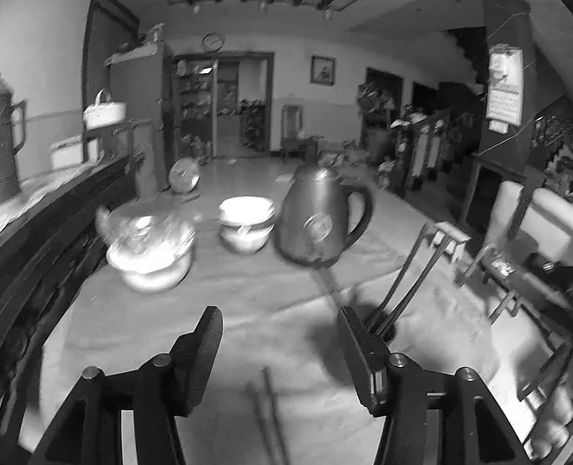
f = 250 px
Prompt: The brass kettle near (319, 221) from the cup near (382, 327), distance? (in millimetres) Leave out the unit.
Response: 265

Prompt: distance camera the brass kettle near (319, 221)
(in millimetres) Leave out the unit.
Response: 505

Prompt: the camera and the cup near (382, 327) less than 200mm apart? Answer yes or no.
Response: No.

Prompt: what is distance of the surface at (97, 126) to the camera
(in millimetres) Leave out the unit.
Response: 1154

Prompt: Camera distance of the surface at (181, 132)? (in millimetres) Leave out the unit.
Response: 3868

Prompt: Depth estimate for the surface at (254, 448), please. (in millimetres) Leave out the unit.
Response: 214

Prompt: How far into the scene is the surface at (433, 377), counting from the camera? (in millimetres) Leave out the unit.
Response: 66

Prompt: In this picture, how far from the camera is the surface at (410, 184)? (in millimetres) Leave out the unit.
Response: 3002

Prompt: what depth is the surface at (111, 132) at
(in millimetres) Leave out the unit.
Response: 1173

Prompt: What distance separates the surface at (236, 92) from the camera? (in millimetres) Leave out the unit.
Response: 4286

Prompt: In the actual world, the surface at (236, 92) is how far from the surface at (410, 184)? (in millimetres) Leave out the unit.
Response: 3562

